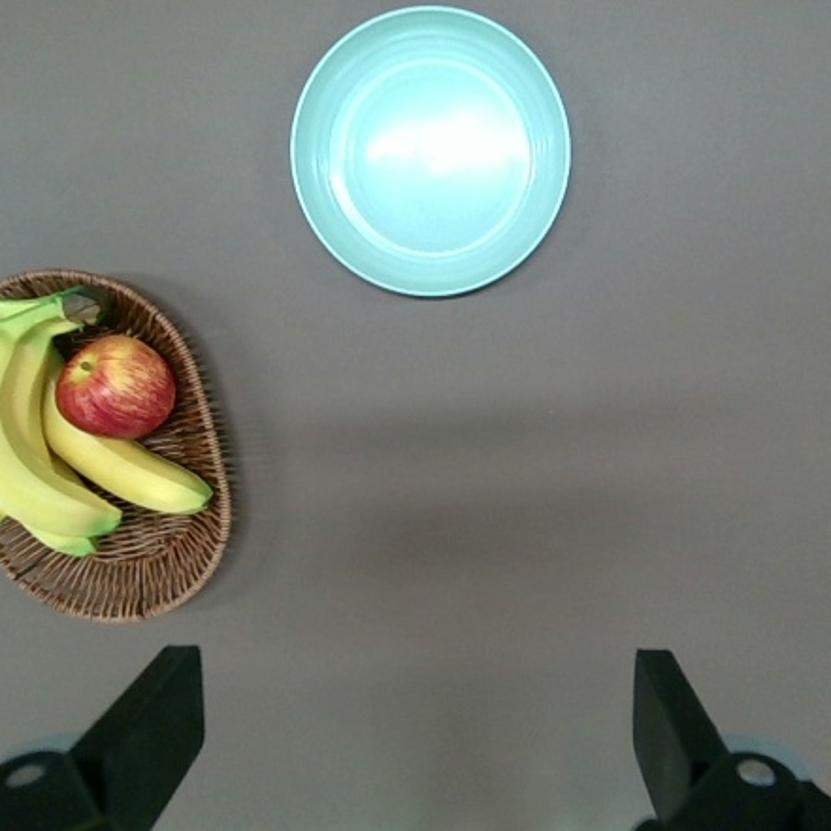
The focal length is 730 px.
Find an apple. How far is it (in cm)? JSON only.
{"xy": [115, 389], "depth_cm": 51.2}
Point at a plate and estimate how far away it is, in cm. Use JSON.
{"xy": [430, 138], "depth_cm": 52.8}
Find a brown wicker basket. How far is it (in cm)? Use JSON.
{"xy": [157, 558], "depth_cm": 58.3}
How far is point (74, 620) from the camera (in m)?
0.610
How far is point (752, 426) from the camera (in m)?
0.565
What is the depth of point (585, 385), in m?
0.563
